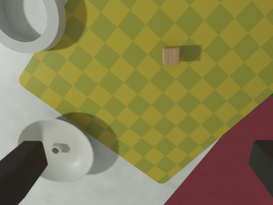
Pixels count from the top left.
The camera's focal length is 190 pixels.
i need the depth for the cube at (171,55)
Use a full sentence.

The cube at (171,55) appears at a camera distance of 27.5 centimetres.

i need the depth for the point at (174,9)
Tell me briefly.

The point at (174,9) sits 27.4 centimetres from the camera.

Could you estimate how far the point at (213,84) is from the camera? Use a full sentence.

Measured from the camera, the point at (213,84) is 30.9 centimetres away.

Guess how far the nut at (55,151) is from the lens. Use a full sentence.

The range from the camera to the nut at (55,151) is 37.2 centimetres.

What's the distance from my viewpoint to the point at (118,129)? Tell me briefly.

The depth at the point at (118,129) is 35.4 centimetres.

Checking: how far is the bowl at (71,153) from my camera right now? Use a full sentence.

From where the picture was taken, the bowl at (71,153) is about 37.6 centimetres away.

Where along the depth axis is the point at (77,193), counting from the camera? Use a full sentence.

Relative to the camera, the point at (77,193) sits at a depth of 42.2 centimetres.

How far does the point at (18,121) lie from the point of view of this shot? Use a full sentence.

The z-distance from the camera to the point at (18,121) is 36.5 centimetres.

